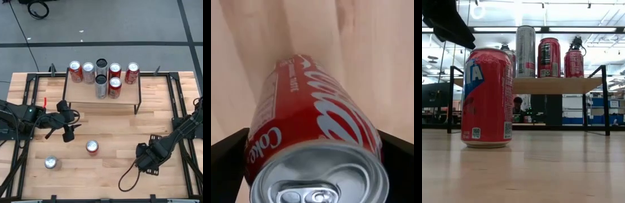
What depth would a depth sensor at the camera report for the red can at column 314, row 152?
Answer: 6.7 cm
